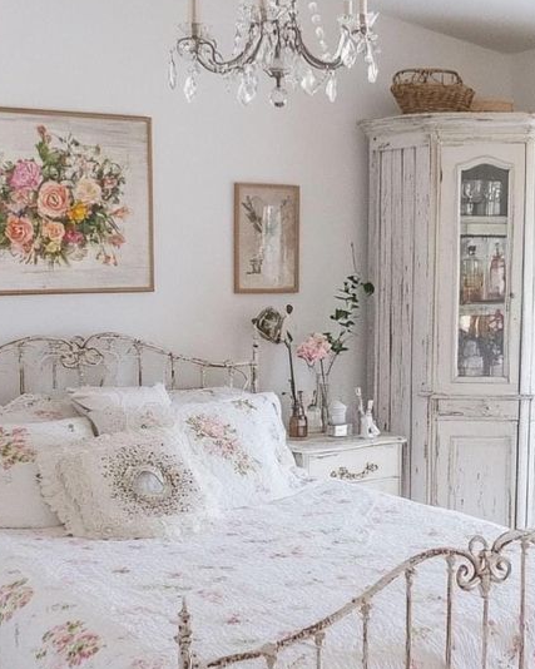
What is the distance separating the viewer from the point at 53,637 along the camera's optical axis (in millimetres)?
2681

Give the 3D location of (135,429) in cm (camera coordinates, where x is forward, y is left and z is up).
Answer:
(384, 45, -32)

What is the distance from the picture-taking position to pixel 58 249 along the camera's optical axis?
4339 millimetres

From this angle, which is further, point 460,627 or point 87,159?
point 87,159

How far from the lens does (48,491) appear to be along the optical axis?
3612mm

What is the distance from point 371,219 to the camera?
5.17 metres

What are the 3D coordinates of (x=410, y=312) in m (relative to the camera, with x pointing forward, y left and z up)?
(4.94, -0.63, 0.10)

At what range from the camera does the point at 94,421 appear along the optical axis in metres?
3.92

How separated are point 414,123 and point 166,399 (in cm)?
166

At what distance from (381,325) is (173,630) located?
2708 mm

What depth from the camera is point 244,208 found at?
482 cm

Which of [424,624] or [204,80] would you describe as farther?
[204,80]

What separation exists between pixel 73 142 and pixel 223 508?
1.54 meters

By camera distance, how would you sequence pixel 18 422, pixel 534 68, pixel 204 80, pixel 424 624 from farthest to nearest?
1. pixel 534 68
2. pixel 204 80
3. pixel 18 422
4. pixel 424 624

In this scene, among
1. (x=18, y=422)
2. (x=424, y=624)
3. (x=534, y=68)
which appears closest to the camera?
(x=424, y=624)

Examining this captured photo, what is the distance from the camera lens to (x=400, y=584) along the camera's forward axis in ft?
9.42

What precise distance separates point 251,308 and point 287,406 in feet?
1.56

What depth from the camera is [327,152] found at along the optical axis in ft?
16.6

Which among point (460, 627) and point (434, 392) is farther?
point (434, 392)

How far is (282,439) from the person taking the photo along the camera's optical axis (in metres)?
4.31

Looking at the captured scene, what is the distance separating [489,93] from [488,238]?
1058mm

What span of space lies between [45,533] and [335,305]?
6.68 feet

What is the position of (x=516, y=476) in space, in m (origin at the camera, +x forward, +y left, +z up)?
(4.80, -1.08, -0.62)
